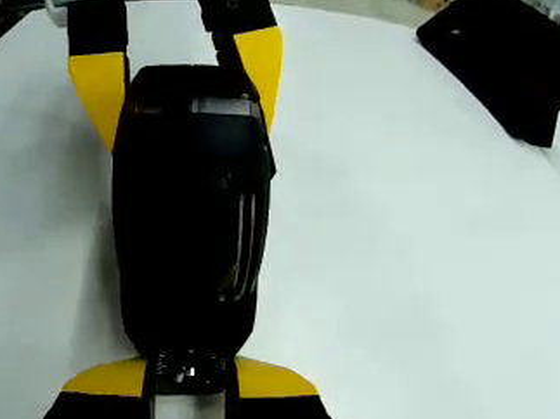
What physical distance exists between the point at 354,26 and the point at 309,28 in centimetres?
7.4

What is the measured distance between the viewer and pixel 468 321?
17.0 cm

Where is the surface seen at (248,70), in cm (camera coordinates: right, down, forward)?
(-1.1, -5.4, 13.6)

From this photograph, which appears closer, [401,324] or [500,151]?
[401,324]

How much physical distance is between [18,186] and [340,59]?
0.31 m

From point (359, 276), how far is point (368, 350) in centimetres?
3.9

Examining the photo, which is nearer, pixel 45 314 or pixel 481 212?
pixel 45 314

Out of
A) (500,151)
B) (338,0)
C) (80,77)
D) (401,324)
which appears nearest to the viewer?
(80,77)

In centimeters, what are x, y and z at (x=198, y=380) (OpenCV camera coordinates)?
(-2.5, 5.8, 11.3)

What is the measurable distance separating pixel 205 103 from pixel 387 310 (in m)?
0.12

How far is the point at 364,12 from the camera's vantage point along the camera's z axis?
2715 millimetres

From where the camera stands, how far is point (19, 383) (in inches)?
4.18

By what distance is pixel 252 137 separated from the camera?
0.350 feet

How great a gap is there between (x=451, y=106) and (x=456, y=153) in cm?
8.2

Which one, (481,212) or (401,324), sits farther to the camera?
(481,212)

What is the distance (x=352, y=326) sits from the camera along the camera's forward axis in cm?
15.8

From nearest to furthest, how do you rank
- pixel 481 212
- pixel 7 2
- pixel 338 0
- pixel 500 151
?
pixel 481 212, pixel 500 151, pixel 7 2, pixel 338 0

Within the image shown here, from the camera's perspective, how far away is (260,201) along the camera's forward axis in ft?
0.36

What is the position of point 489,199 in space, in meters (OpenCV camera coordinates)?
(0.156, -0.003, 0.238)

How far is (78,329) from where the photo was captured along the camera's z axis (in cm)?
12.9

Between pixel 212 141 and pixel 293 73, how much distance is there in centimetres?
23.1

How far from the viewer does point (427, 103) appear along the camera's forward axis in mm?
316

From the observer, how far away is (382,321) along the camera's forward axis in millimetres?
163
